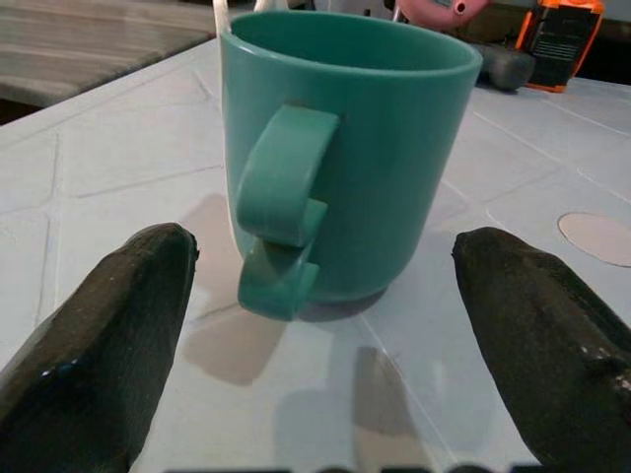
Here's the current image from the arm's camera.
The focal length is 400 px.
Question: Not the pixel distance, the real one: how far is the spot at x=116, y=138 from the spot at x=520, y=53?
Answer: 376 mm.

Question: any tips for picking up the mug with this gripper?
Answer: keep it upright and grip gently

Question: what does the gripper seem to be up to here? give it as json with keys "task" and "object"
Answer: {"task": "reaching to grasp", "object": "green mug"}

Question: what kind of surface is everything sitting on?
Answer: a white surface with tile-like lines

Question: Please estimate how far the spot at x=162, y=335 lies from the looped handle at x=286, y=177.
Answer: 40 mm.

